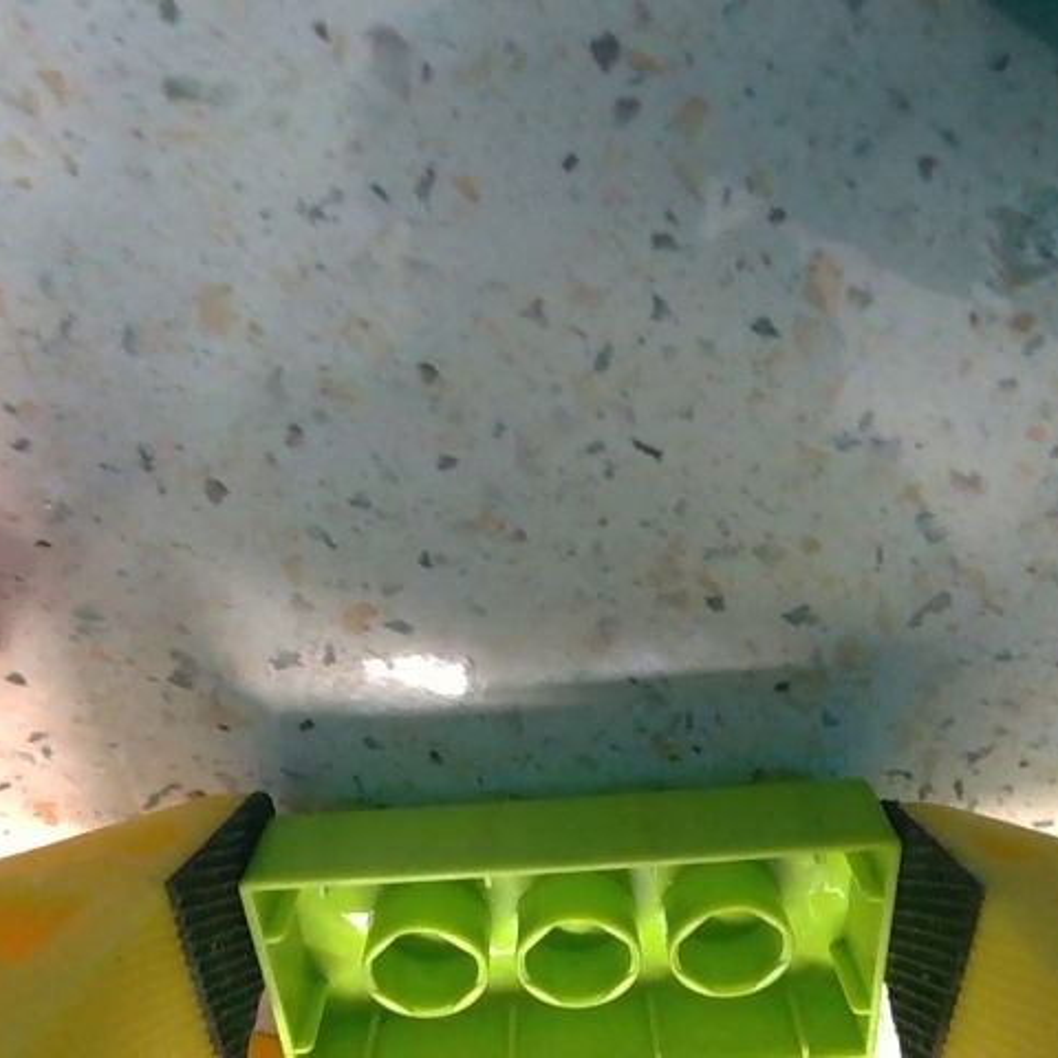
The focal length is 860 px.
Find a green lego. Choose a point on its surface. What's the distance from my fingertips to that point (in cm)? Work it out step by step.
Where the fingertips would meet: pixel (573, 843), depth ~ 9.3 cm
Green lego: pixel (682, 924), depth ~ 8.8 cm
Ahead = object depth - fingertip depth = 8.8 - 9.3 = -0.5 cm
Right of the fingertips ~ 1.1 cm
Down from the fingertips ~ 0.6 cm
Straight-line distance = sqrt(ahead**2 + right**2 + down**2) = sqrt((-0.5)**2 + 1.1**2 + 0.6**2) = 1.3 cm
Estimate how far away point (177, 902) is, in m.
0.070
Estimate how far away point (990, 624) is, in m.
0.089
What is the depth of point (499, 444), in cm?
8.0
